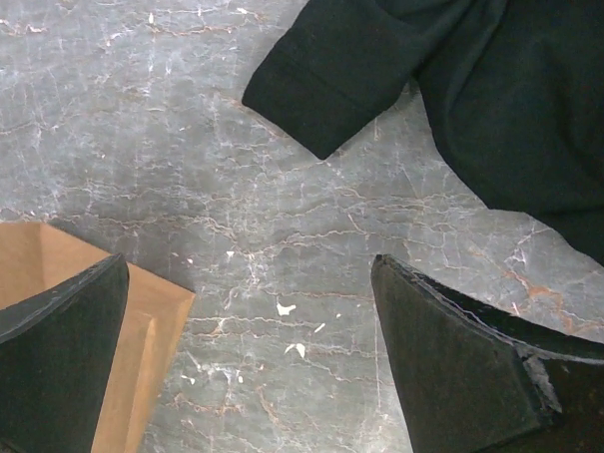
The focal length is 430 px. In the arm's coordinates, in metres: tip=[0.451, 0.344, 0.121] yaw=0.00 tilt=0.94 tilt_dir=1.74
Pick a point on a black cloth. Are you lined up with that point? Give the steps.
Black cloth: at (539, 54)
Where the gripper would land, going straight down: (292, 248)
Offset right in the picture ≈ 0.113 m
Offset up in the picture ≈ 0.086 m
Picture right, in the arm's axes = (cos(yaw), sin(yaw)) = (cos(0.00), sin(0.00)) = (1.000, 0.000)
Picture up, in the arm's axes = (-sin(yaw), cos(yaw)) = (0.000, 1.000)
Move = offset right × picture right + offset up × picture up = 0.113 × (1.000, 0.000) + 0.086 × (0.000, 1.000) = (0.113, 0.086) m
New position = tip + move = (0.451, 0.344) + (0.113, 0.086) = (0.564, 0.430) m
Length of the move = √(0.113² + 0.086²) = 0.142 m
Lined up (within 0.02 m)? 0.142 ≥ 0.02, so no
